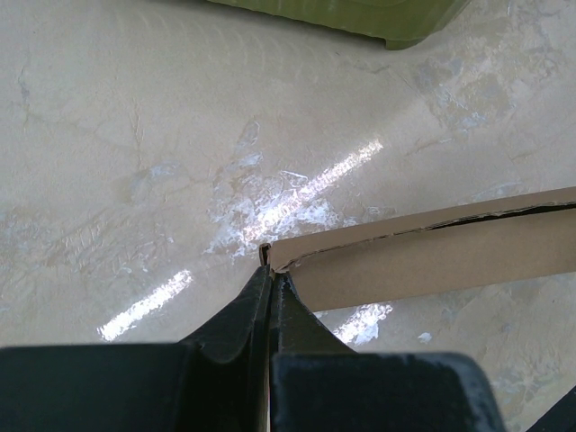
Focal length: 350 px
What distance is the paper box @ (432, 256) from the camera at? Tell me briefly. The paper box @ (432, 256) lies at roughly 155 mm from the camera.
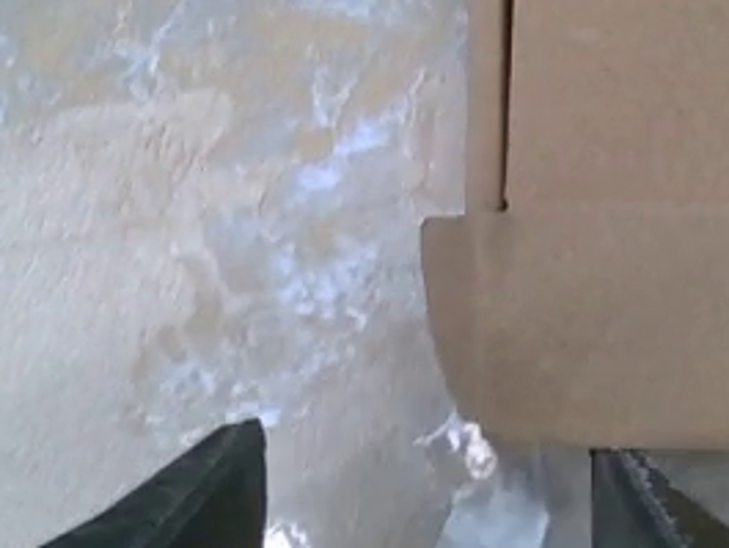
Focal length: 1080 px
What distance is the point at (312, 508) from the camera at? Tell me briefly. The point at (312, 508) lies at roughly 173 mm from the camera.
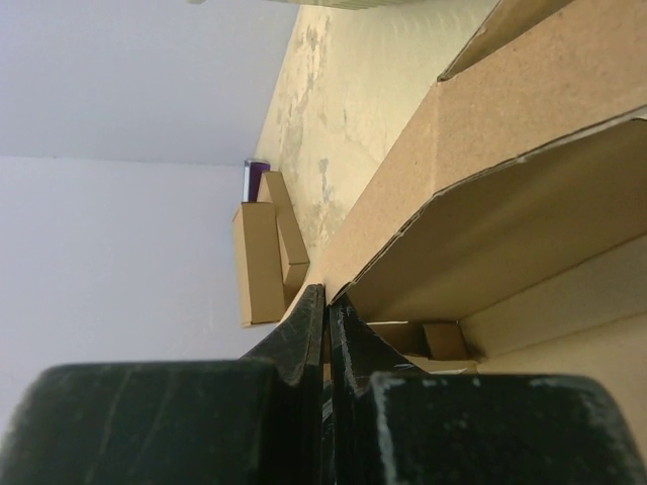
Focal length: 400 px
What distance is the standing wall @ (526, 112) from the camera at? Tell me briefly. The standing wall @ (526, 112) lies at roughly 82 mm from the camera.
